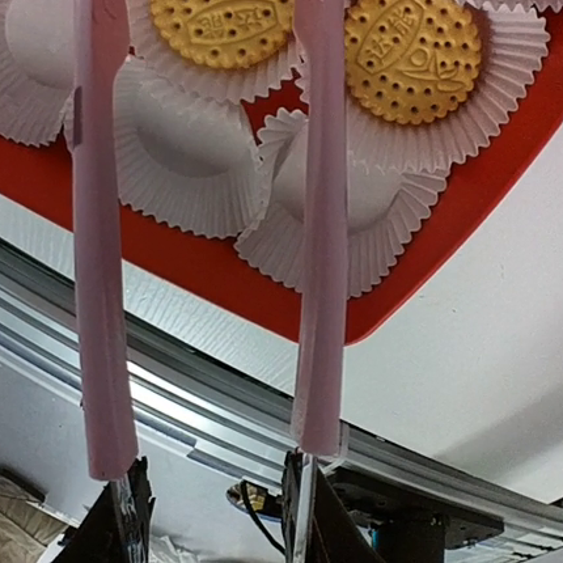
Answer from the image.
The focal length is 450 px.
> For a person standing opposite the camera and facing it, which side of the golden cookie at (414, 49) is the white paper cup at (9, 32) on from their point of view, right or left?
right
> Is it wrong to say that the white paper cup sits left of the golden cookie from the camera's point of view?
no
